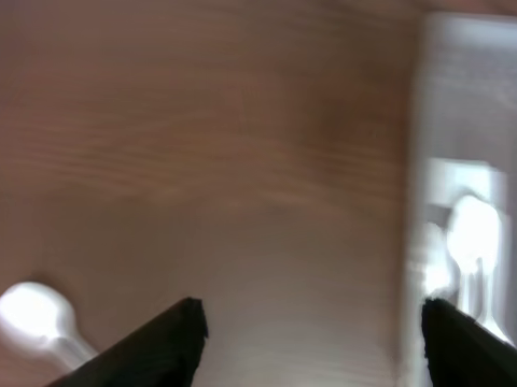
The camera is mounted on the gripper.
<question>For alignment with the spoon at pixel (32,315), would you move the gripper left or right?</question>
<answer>left</answer>
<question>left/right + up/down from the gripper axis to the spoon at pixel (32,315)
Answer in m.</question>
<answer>left: 0.254 m, down: 0.168 m</answer>
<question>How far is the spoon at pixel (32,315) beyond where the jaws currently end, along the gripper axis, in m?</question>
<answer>0.164 m</answer>
